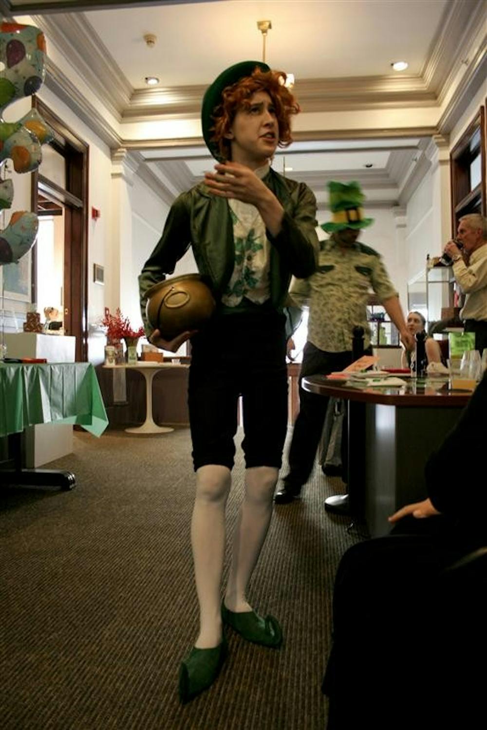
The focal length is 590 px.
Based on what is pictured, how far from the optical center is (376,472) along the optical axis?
199 cm

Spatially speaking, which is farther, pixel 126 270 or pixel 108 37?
pixel 126 270

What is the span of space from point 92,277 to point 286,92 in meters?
5.51

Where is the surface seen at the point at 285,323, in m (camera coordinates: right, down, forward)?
(0.11, -0.11, 1.57)

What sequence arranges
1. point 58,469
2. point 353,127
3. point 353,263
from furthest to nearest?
1. point 353,127
2. point 58,469
3. point 353,263

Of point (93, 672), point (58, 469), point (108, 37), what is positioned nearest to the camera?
point (93, 672)

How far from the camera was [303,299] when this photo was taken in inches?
121

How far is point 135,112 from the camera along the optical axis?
7.02 meters

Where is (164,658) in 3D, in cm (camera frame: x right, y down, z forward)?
(-19, 72, 144)

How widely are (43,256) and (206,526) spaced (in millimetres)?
7703

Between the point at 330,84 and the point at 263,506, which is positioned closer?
the point at 263,506

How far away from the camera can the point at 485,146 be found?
527cm

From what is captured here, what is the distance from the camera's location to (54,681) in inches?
52.7

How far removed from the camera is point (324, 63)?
245 inches

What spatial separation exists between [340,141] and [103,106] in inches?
107

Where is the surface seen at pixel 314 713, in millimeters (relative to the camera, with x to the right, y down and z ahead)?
(146, 713, 1209)

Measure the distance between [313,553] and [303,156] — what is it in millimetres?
7655

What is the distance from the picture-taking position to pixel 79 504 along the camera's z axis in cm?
304

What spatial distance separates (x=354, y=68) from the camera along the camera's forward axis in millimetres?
6340

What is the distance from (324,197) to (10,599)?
32.0 ft

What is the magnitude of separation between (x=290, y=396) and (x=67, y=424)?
4618 mm

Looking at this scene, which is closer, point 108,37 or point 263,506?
point 263,506

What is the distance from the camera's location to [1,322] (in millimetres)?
4324
